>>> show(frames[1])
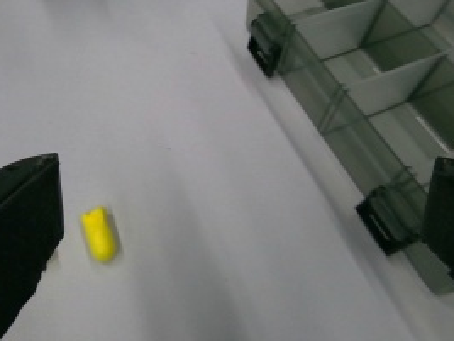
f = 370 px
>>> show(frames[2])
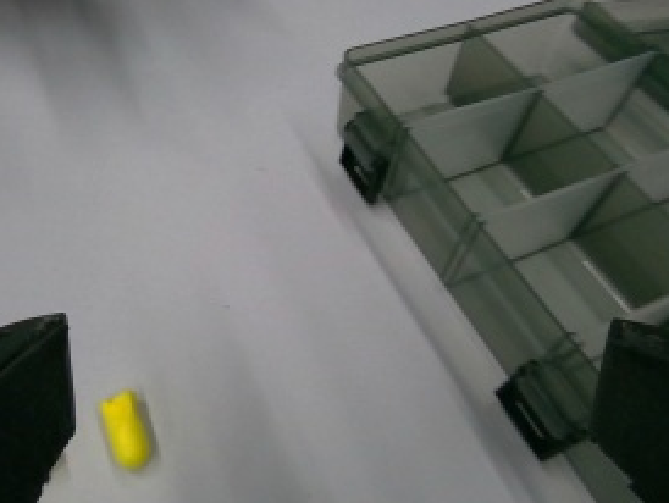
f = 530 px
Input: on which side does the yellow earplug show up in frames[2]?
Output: Left
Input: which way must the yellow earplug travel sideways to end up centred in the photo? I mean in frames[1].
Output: Right
